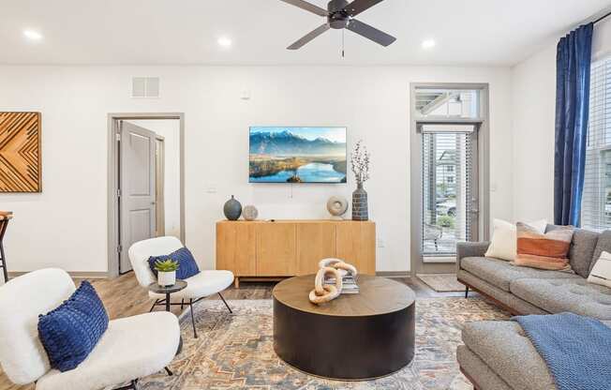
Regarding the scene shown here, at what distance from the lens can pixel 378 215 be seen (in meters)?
4.35

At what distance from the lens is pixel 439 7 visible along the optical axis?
117 inches

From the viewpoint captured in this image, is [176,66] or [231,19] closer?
[231,19]

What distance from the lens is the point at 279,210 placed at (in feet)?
14.3

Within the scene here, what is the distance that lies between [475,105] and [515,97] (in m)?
0.50

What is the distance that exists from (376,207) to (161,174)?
4.04 m

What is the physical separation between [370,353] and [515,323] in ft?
2.67

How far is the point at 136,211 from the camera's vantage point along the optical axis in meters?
4.87

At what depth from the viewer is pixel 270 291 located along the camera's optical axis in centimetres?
382

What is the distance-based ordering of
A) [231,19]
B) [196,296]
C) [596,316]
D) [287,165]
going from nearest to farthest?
[596,316], [196,296], [231,19], [287,165]

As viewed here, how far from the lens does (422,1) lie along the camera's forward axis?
2877mm

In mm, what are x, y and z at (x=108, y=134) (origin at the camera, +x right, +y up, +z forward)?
(-2625, 804, 4344)

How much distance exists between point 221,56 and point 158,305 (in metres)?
2.98

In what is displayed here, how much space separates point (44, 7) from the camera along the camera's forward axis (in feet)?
9.78

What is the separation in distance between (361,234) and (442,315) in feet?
4.13

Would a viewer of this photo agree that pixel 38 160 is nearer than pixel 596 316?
No

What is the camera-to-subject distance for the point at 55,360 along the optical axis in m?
1.44

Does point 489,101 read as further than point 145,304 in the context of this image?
Yes

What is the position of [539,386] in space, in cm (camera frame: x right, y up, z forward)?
(92, -75, 128)

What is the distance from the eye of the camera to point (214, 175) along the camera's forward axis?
4352 millimetres

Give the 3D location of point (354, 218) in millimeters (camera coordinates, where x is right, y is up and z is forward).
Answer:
(612, -297, 4062)

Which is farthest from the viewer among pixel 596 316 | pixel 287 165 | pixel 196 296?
pixel 287 165

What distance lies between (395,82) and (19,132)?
197 inches
